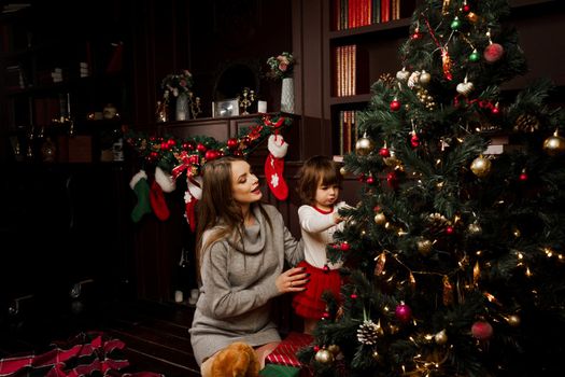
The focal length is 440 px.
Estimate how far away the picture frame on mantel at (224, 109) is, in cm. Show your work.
Opposite edges: (212, 110), (239, 107)
True span ≈ 18.9 cm
Span in the image = √((239 - 212)² + (110 - 107)²) = 27 px
Depth = focal length · true span / span in the image = 440 · 18.9 / 27 = 308.0 cm
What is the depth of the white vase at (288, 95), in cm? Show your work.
Opposite edges: (287, 77), (287, 112)
True span ≈ 21.9 cm
Span in the image = 112 - 77 = 35 px
Depth = focal length · true span / span in the image = 440 · 21.9 / 35 = 275.3 cm
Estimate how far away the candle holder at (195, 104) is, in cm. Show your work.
Opposite edges: (193, 92), (194, 119)
True span ≈ 19.7 cm
Span in the image = √((194 - 193)² + (119 - 92)²) = 27 px
Depth = focal length · true span / span in the image = 440 · 19.7 / 27 = 321.0 cm
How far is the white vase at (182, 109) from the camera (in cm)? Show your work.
Opposite edges: (182, 95), (182, 120)
True span ≈ 18.4 cm
Span in the image = 120 - 95 = 25 px
Depth = focal length · true span / span in the image = 440 · 18.4 / 25 = 323.8 cm
